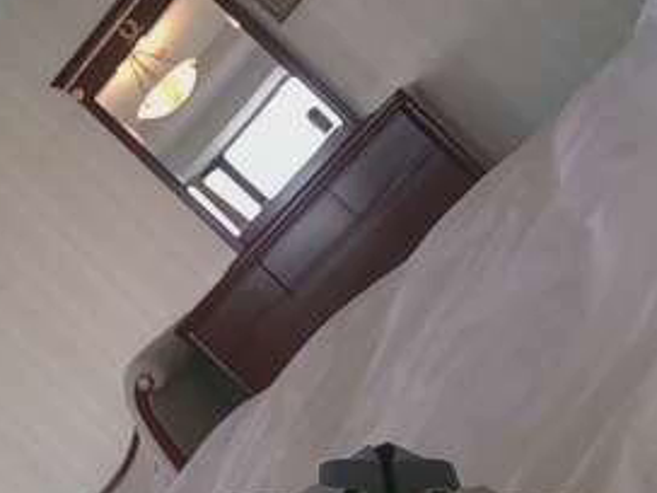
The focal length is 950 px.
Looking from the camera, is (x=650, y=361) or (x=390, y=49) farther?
(x=390, y=49)

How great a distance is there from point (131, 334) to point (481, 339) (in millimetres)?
3318

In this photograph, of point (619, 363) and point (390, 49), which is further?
point (390, 49)

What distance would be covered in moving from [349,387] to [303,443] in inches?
3.89

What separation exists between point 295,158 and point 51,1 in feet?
3.648

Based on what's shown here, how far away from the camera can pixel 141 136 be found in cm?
364.5

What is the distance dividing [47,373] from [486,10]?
7.462 ft

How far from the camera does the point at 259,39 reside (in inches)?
137.44

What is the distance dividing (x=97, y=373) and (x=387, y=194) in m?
1.562

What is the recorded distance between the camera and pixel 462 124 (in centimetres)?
346.0

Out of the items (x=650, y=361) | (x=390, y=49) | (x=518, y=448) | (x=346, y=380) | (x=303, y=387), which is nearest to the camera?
(x=650, y=361)

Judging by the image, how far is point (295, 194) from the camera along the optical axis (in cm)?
314.4

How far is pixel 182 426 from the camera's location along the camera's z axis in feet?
10.435

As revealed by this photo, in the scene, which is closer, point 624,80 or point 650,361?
point 650,361

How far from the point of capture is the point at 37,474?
13.223 feet

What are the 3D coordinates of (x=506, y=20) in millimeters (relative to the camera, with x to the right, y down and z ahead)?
(629, -801, 3363)

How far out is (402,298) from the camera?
117.4 cm

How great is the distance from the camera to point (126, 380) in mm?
3123

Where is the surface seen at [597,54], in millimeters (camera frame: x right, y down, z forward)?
(942, -671, 3310)

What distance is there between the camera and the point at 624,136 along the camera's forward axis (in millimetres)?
773

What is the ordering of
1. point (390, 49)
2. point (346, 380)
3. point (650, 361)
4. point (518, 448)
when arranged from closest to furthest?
point (650, 361), point (518, 448), point (346, 380), point (390, 49)

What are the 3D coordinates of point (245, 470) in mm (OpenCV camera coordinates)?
(-95, 256, 1081)

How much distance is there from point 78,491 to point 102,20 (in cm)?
195.8
